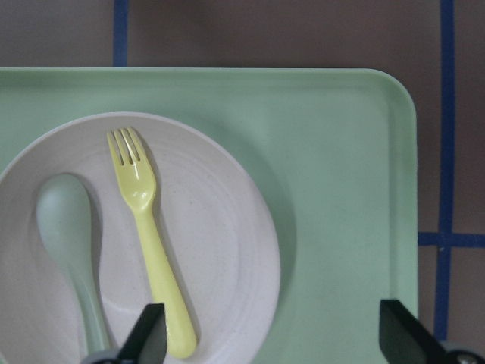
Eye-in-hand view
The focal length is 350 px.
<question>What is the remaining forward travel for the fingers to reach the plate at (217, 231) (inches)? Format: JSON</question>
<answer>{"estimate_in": 3.6}</answer>
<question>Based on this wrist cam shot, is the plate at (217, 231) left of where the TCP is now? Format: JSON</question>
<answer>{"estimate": true}</answer>
